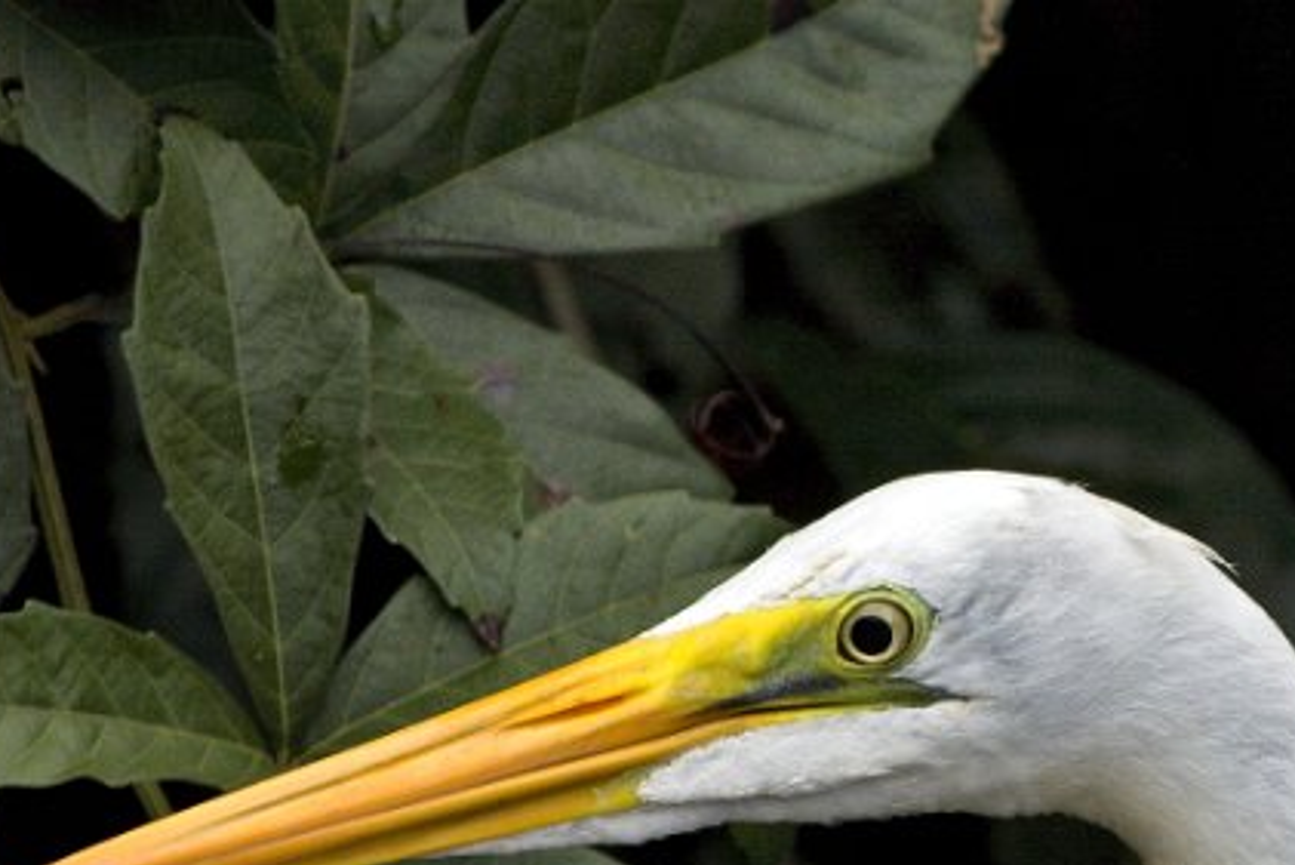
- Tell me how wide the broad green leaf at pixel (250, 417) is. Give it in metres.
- 0.030 m
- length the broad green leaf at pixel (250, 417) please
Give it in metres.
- 0.085 m
